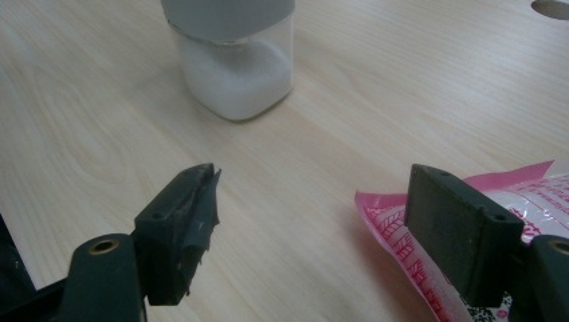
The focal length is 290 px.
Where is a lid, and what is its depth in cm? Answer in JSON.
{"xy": [214, 20], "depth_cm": 16.3}
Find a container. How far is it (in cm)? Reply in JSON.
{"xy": [231, 32], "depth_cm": 16.8}
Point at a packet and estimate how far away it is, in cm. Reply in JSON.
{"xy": [528, 189], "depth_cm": 12.9}
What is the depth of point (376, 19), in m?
0.313
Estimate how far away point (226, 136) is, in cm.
21.3
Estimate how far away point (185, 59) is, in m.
0.201
